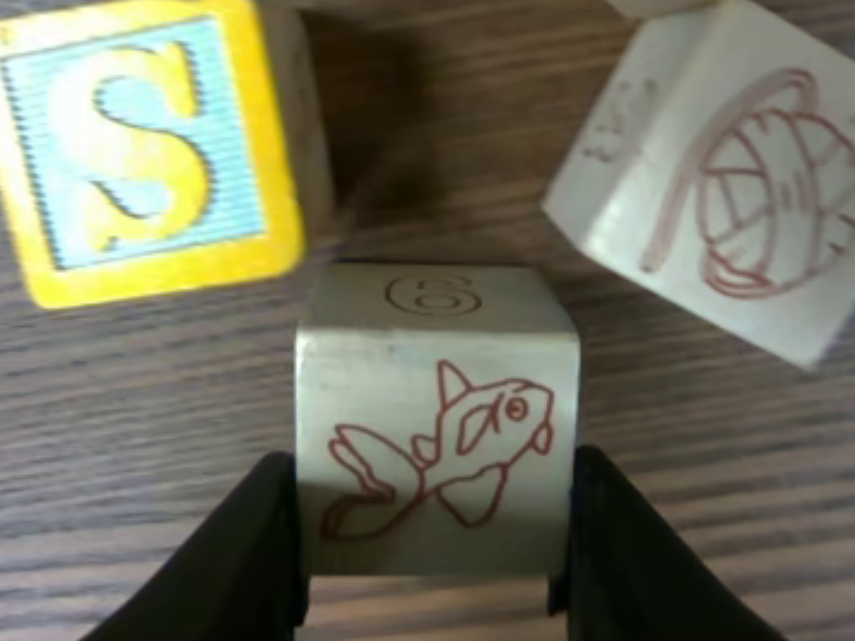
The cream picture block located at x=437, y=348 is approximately thirty millimetres in width.
